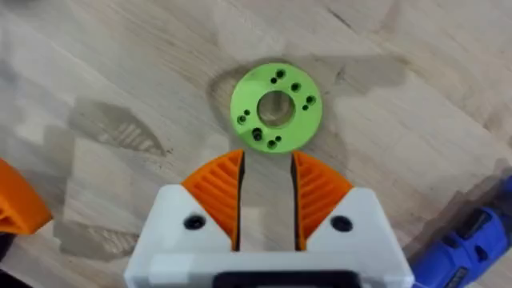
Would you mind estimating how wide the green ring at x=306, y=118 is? Just about 8.7 cm.
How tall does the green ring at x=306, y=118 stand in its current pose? It's 2.0 cm tall.
